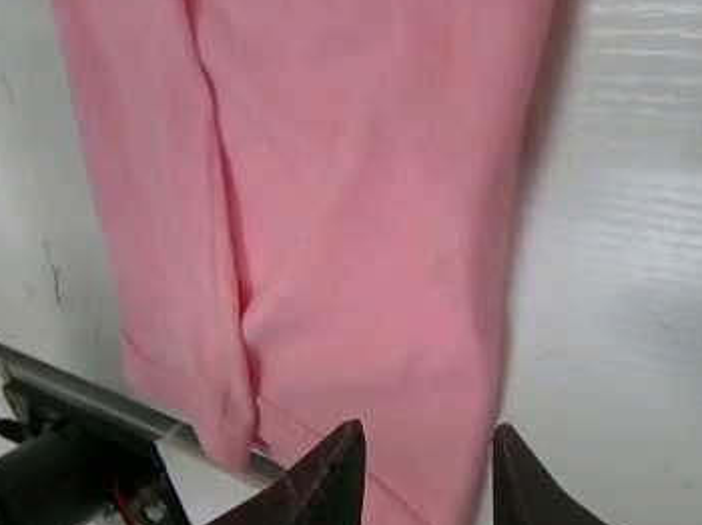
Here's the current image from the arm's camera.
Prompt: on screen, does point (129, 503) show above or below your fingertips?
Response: In the picture, point (129, 503) is below the fingertips.

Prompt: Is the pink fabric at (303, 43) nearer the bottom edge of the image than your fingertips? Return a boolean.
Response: False.

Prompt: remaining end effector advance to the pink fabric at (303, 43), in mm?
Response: 124 mm along the approach axis.

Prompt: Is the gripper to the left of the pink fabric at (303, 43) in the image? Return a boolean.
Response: False

